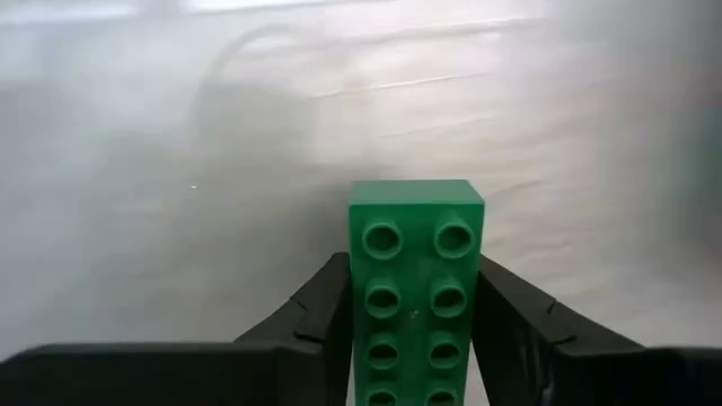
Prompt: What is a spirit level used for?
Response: Checking if a surface is level

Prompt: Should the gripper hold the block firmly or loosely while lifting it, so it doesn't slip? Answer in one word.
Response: Firmly

Prompt: please estimate depth for the long green block seen at (414, 248)
Round it. Don't use digits.
Response: nine centimetres

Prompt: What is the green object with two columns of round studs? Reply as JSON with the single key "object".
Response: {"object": "toy building block"}

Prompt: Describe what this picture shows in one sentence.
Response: A black gripper holds a green toy building block with round hollow studs above a pale, shiny surface.

